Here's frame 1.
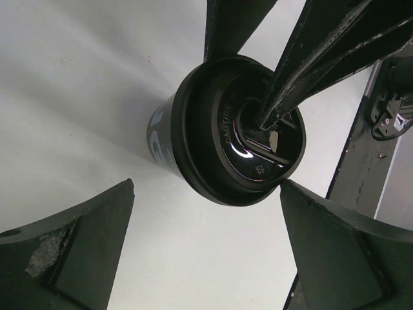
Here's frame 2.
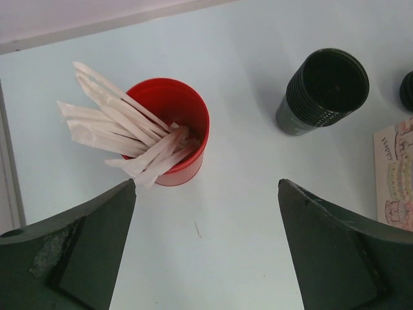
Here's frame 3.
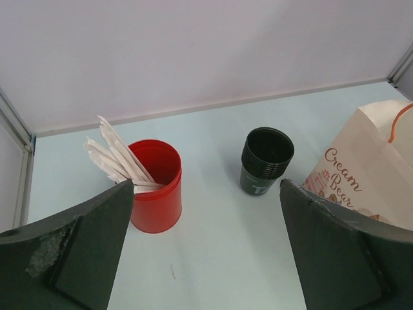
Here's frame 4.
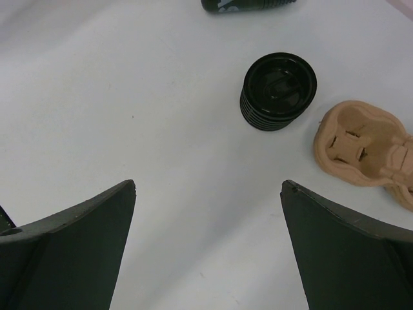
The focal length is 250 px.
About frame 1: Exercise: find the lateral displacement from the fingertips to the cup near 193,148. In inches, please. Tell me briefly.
Close to 0.2 in to the left.
